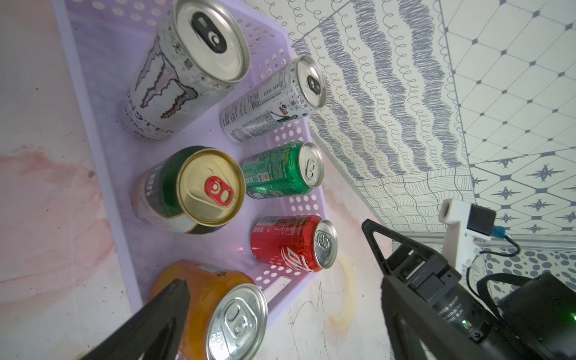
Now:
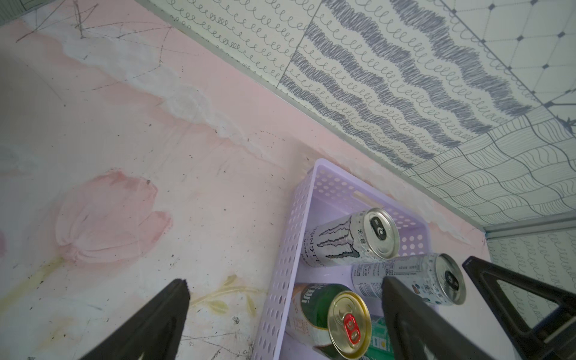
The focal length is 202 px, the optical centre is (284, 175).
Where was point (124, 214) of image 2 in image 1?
[48, 224]
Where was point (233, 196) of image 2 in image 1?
hidden
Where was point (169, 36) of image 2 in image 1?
out of view
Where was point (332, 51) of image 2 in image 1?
[339, 56]
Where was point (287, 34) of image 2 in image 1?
[300, 16]
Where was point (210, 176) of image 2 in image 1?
hidden
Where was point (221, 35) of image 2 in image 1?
out of view
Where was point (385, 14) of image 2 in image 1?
[402, 47]
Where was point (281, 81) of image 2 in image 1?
hidden
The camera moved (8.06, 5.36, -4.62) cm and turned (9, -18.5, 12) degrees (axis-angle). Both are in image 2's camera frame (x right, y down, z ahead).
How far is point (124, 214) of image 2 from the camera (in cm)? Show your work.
In image 1: (48, 224)
Lens distortion: small
Without the rotation = (48, 224) rotated by (-9, 18.5, -12) degrees = (168, 276)
Parallax in y = 276 - 214 = 62 px
Pixels from centre = 276 - 175 = 101 px
Depth = (focal length * move down - pixels from centre * move ahead) / parallax = (202 * 5.36 - 101 * (-4.62)) / 62 = (1082.72 - (-466.62)) / 62 = 1549.34 / 62 = 25.0 cm
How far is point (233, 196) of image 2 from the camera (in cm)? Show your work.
In image 1: hidden, so can't triangulate
Depth ~ 32.1 cm
